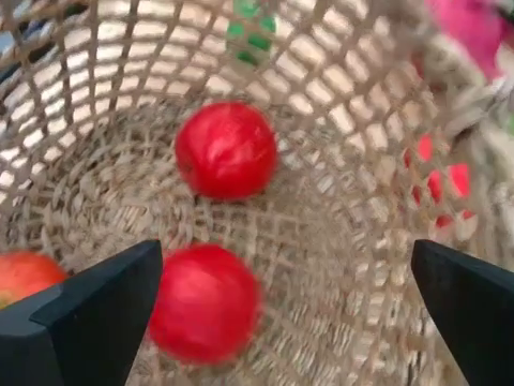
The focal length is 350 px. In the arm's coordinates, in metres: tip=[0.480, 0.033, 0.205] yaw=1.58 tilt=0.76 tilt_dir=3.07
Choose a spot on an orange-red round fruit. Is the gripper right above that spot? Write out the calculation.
Orange-red round fruit: pixel (18, 273)
Spot straight below the gripper: (258, 301)
Error right in the picture: about -0.158 m
Error up in the picture: about 0.016 m
Picture right, in the arm's axes = (cos(yaw), sin(yaw)) = (cos(1.58), sin(1.58)) = (-0.009, 1.000)
Picture up, in the arm's axes = (-sin(yaw), cos(yaw)) = (-1.000, -0.009)
Move = error right * picture right + error up * picture up = -0.158 * (-0.009, 1.000) + 0.016 * (-1.000, -0.009) = (-0.015, -0.158) m
Target = tip + move = (0.480, 0.033) + (-0.015, -0.158) = (0.465, -0.125) m
Distance to move = sqrt((-0.015)^2 + (-0.158)^2) = 0.159 m
Lined up (within 0.02 m)? 0.159 >= 0.02, so no
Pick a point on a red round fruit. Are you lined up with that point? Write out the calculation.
Red round fruit: pixel (225, 145)
Spot straight below the gripper: (258, 301)
Error right in the picture: about -0.024 m
Error up in the picture: about 0.107 m
Picture right, in the arm's axes = (cos(yaw), sin(yaw)) = (cos(1.58), sin(1.58)) = (-0.009, 1.000)
Picture up, in the arm's axes = (-sin(yaw), cos(yaw)) = (-1.000, -0.009)
Move = error right * picture right + error up * picture up = -0.024 * (-0.009, 1.000) + 0.107 * (-1.000, -0.009) = (-0.107, -0.025) m
Target = tip + move = (0.480, 0.033) + (-0.107, -0.025) = (0.373, 0.008) m
Distance to move = sqrt((-0.107)^2 + (-0.025)^2) = 0.110 m
Lined up (within 0.02 m)? 0.110 >= 0.02, so no
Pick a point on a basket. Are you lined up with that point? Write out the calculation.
Basket: pixel (61, 85)
Spot straight below the gripper: (258, 301)
Error right in the picture: about -0.157 m
Error up in the picture: about 0.165 m
Picture right, in the arm's axes = (cos(yaw), sin(yaw)) = (cos(1.58), sin(1.58)) = (-0.009, 1.000)
Picture up, in the arm's axes = (-sin(yaw), cos(yaw)) = (-1.000, -0.009)
Move = error right * picture right + error up * picture up = -0.157 * (-0.009, 1.000) + 0.165 * (-1.000, -0.009) = (-0.164, -0.158) m
Target = tip + move = (0.480, 0.033) + (-0.164, -0.158) = (0.316, -0.125) m
Distance to move = sqrt((-0.164)^2 + (-0.158)^2) = 0.228 m
Lined up (within 0.02 m)? 0.228 >= 0.02, so no
